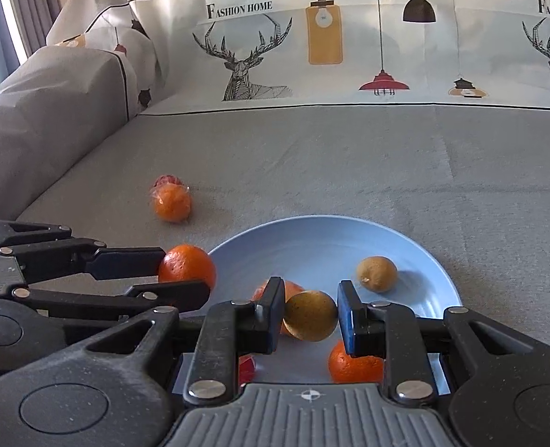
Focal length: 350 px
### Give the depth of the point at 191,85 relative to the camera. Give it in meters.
0.633 m

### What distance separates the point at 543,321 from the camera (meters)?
0.191 m

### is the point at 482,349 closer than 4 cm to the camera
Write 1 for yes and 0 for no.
0

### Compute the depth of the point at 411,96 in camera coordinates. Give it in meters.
0.479 m

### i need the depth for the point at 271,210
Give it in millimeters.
345 mm

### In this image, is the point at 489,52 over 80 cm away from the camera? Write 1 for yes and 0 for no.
0

